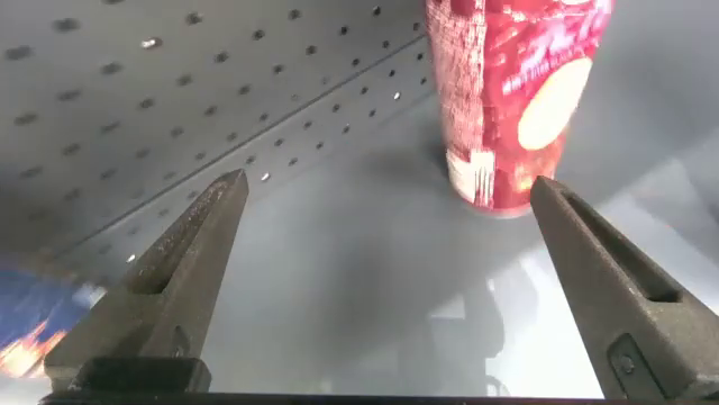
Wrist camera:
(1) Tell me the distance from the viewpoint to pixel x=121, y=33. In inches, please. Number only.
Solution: 6.9
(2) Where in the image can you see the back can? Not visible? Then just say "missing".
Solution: x=511, y=101
